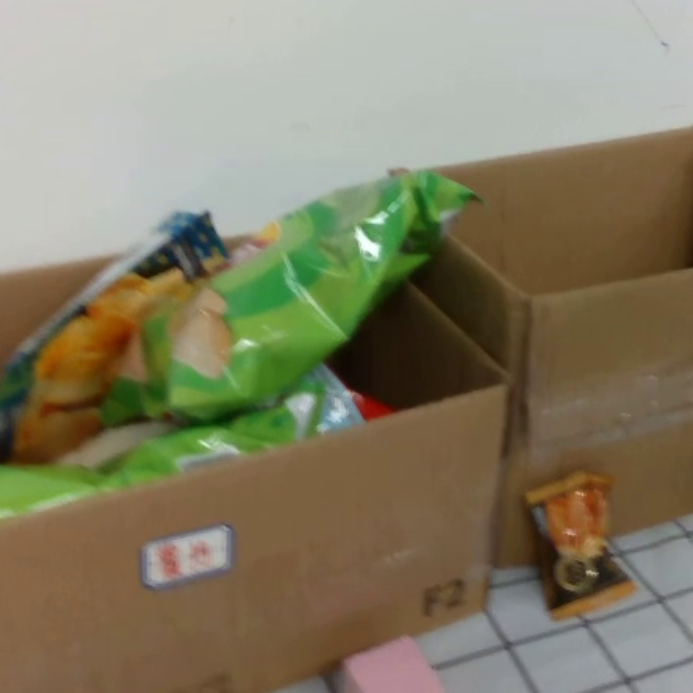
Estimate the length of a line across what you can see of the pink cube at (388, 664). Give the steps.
True size ≈ 4.1 cm
Edges: (343, 664), (427, 664)
Size in pixels = 427 - 343 = 84 px
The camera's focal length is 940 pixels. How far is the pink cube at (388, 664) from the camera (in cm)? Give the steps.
Distance = focal length · true size / size in pixels = 940 · 4.1 / 84 = 45.9 cm
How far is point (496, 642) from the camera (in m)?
0.514
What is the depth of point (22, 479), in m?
0.409
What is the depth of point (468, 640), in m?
0.513
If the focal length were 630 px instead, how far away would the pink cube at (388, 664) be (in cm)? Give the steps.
Distance = focal length · true size / size in pixels = 630 · 4.1 / 84 = 30.8 cm
